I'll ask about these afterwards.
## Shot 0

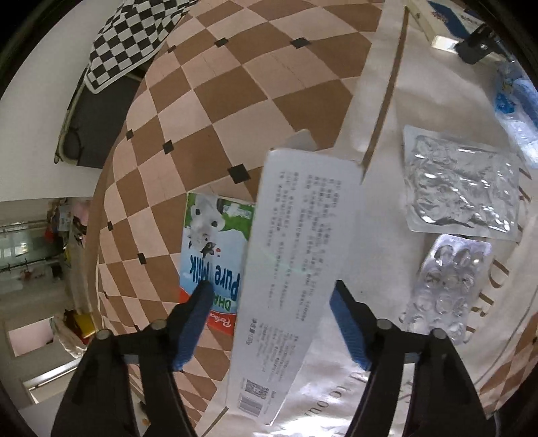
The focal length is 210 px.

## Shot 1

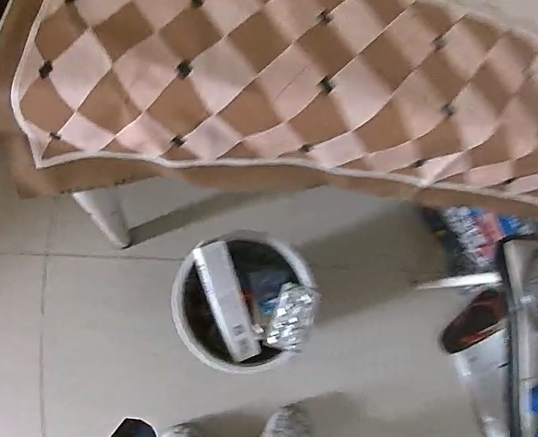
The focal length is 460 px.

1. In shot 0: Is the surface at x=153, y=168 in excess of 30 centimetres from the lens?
No
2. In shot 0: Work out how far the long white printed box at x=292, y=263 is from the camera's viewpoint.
Depth: 9.8 centimetres.
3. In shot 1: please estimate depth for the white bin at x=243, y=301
Roughly 75.0 centimetres from the viewpoint.
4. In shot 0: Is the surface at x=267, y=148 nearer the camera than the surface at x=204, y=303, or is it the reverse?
It's the surface at x=204, y=303.
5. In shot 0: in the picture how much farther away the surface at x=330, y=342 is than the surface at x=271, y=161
by 2.6 centimetres
